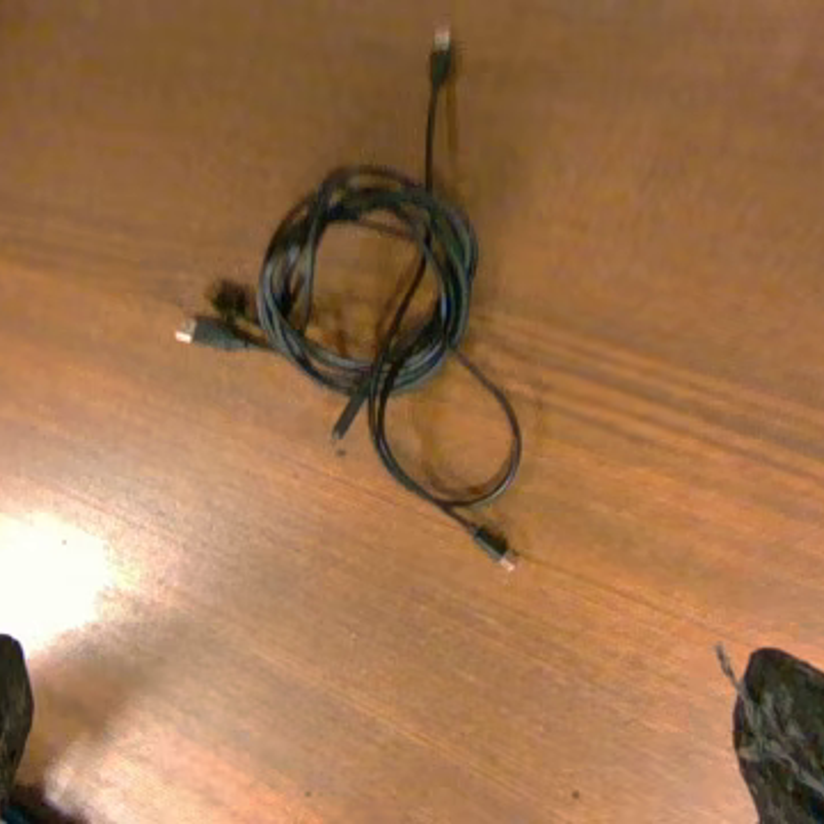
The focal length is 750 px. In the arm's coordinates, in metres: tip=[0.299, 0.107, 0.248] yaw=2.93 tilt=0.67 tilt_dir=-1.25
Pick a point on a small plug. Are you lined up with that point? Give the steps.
Small plug: at (209, 333)
Going straight down, the gripper lands at: (609, 560)
Offset right in the image: about -0.217 m
Offset up in the image: about 0.123 m
Image right, in the arm's axes = (cos(yaw), sin(yaw)) = (cos(2.93), sin(2.93)) = (-0.978, 0.210)
Image up, in the arm's axes = (-sin(yaw), cos(yaw)) = (-0.210, -0.978)
Move = offset right * image right + offset up * image up = -0.217 * (-0.978, 0.210) + 0.123 * (-0.210, -0.978) = (0.186, -0.166) m
New position = tip + move = (0.299, 0.107) + (0.186, -0.166) = (0.485, -0.059) m
Distance to move = sqrt(0.186^2 + (-0.166)^2) = 0.249 m
Lined up (within 0.02 m)? 0.249 >= 0.02, so no
